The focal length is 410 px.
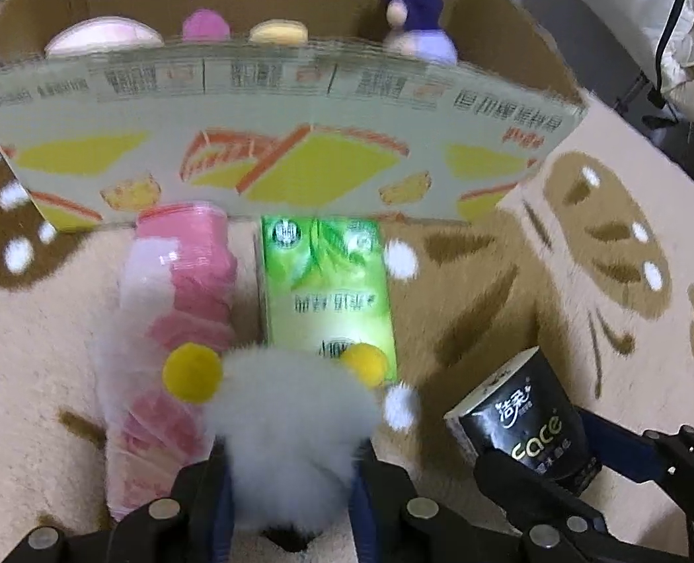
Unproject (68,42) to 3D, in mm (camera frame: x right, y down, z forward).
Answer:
(-112, -108, 122)

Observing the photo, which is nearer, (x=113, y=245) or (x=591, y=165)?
(x=113, y=245)

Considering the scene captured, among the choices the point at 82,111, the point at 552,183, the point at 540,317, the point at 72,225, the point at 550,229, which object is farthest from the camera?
the point at 552,183

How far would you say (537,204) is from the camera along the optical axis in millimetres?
265

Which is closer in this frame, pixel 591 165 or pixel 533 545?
pixel 533 545

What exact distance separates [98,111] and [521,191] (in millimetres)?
256

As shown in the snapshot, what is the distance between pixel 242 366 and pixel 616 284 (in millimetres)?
285

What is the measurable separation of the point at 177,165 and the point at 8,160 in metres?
0.070

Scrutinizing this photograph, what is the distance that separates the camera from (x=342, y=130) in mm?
145

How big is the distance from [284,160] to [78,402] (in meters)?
0.133

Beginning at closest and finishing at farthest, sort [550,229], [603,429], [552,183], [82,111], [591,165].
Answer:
[82,111]
[603,429]
[550,229]
[552,183]
[591,165]

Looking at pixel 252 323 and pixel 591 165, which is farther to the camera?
pixel 591 165

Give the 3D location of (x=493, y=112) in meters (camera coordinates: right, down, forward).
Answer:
(0.058, -0.066, 0.142)

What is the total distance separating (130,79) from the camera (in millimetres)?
99

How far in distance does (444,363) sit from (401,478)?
0.116 meters

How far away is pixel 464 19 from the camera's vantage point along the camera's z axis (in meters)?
0.218

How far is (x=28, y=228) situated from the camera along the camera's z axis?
161mm

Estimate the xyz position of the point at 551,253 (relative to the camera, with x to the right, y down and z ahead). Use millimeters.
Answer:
(138, -22, 250)

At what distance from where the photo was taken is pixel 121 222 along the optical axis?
0.172 m

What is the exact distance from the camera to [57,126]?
0.345 ft

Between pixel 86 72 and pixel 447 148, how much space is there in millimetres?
138

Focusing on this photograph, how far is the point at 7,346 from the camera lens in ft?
0.448

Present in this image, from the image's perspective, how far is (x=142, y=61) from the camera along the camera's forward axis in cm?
9.4
